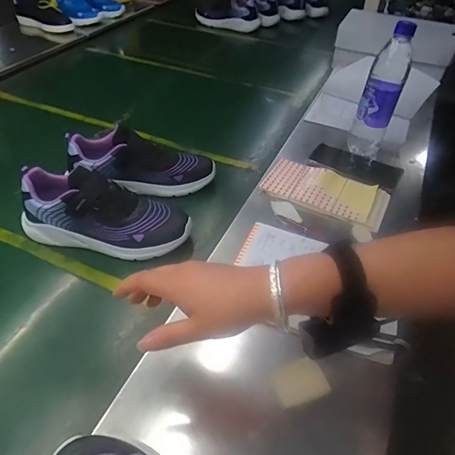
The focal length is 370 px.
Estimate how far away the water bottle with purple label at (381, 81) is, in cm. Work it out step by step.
Endpoints: (409, 19), (355, 154)
Actual span ~ 25.7 cm
Apparent span = sqrt((409 - 355)**2 + (154 - 19)**2) = 145 px
Depth = focal length * actual span / apparent span = 370 * 25.7 / 145 = 65.6 cm
